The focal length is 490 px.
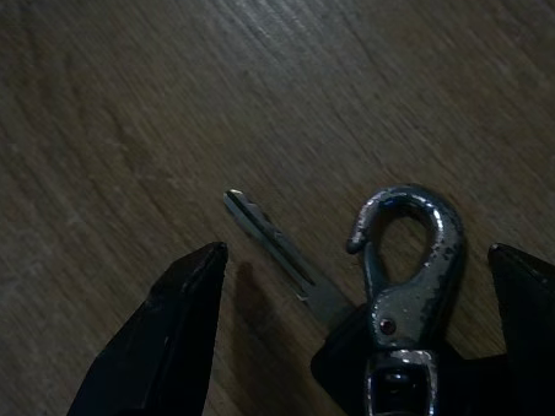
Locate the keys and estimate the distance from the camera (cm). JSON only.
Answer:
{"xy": [400, 312], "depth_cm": 11.2}

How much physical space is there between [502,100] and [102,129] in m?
0.106

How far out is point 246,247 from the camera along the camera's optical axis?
130mm

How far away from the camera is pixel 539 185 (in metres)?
0.111

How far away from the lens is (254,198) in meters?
0.129

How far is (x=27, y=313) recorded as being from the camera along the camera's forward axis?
146 millimetres

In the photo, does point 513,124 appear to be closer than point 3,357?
Yes

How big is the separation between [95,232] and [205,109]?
4.6cm

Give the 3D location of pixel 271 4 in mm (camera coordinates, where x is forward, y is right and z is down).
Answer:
(128, -1, -53)

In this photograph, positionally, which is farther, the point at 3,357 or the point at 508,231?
the point at 3,357

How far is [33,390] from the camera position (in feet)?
0.477

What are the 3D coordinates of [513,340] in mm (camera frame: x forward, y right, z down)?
(91, 46, 26)

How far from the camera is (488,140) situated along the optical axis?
0.114 meters

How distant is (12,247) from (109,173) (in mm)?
37

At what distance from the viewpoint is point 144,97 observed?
0.450ft

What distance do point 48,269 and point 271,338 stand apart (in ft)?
0.220

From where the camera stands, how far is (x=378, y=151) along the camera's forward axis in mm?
121
